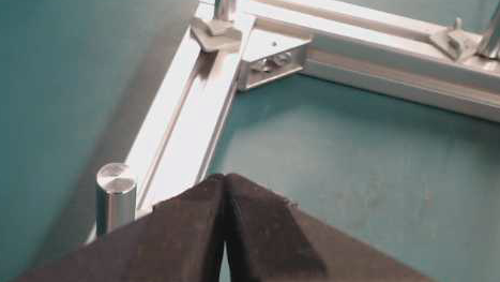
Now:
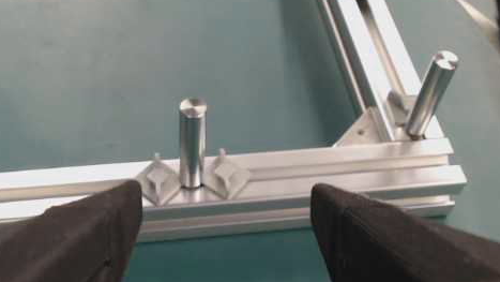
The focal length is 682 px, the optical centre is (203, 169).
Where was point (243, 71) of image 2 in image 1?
out of view
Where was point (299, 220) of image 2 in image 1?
out of view
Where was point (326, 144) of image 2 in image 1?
out of view
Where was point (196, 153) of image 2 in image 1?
out of view
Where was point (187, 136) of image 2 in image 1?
out of view
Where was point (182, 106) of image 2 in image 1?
out of view
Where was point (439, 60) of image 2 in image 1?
out of view
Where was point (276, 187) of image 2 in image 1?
out of view
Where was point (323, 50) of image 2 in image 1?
out of view
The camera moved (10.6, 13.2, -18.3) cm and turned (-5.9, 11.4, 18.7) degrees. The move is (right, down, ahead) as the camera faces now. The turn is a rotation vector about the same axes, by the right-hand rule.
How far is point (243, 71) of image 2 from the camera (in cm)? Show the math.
Same point in image 1: out of view, so can't triangulate
Depth ≈ 42.9 cm
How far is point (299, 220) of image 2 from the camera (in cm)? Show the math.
Same point in image 1: out of view, so can't triangulate
Depth ≈ 34.9 cm
